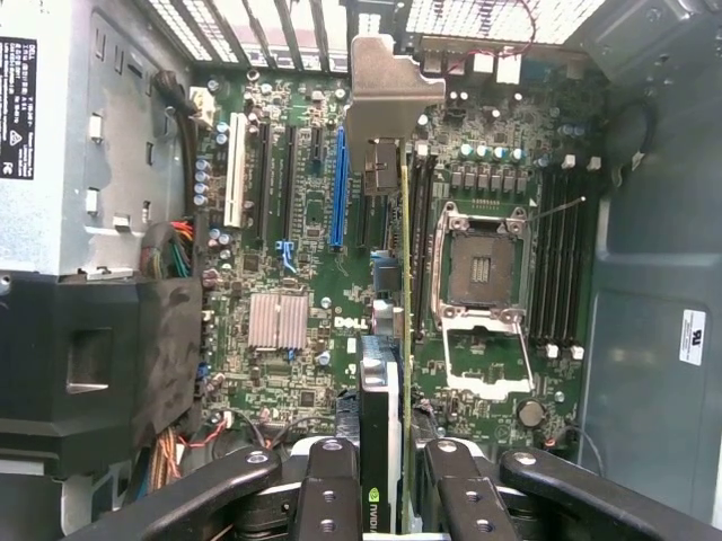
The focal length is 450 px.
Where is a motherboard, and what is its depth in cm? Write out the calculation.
Position in the image: (301, 275)
Edge pixels: (208, 238), (590, 259)
Apparent size = √((590 − 208)² + (259 − 238)²) = 383 px
Physical size ≈ 30.3 cm
Depth = focal length × physical size / apparent size = 450 × 30.3 / 383 = 35.6 cm
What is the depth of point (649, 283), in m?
0.290
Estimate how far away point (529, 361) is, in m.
0.359
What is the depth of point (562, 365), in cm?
36.0
